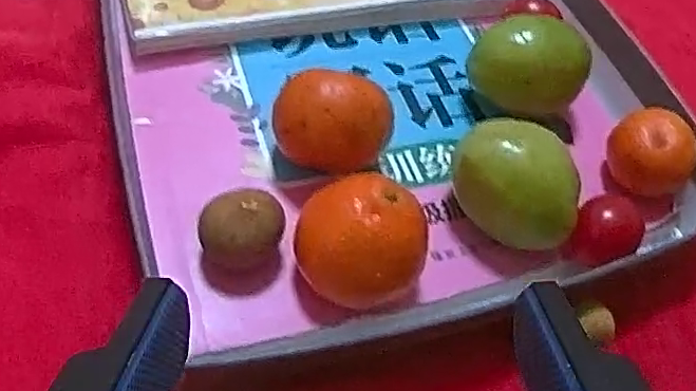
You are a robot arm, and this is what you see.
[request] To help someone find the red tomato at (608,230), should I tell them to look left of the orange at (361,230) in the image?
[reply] no
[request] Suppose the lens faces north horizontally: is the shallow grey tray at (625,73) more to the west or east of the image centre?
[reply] east
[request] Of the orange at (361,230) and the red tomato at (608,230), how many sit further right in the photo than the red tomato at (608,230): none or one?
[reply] none
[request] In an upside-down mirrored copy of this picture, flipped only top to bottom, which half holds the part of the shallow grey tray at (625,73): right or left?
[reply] right
